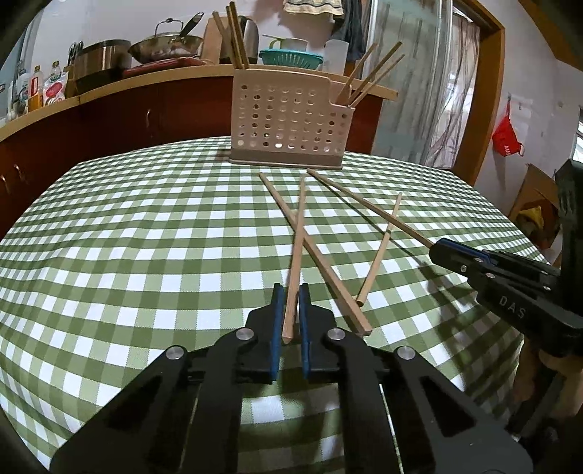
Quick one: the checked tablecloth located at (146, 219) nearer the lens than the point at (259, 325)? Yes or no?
No

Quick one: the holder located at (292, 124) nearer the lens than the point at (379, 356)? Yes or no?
No

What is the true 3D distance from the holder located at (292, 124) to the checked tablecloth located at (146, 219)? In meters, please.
0.226 m

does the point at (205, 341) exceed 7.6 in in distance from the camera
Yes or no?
No

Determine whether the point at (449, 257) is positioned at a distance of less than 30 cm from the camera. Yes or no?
Yes

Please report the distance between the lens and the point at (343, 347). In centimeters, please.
6.9 cm

